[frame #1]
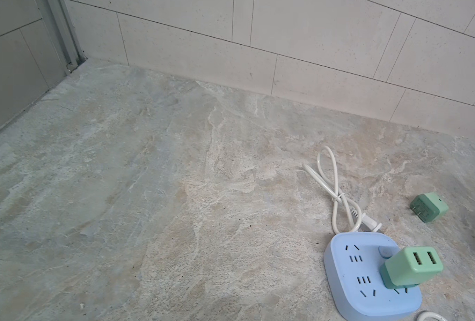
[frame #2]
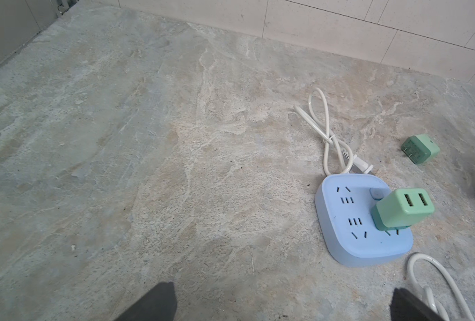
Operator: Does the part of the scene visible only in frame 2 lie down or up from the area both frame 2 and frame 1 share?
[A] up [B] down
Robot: B
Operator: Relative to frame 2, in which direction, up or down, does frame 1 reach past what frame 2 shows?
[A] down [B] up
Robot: B
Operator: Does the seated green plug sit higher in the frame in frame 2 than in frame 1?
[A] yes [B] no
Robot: A
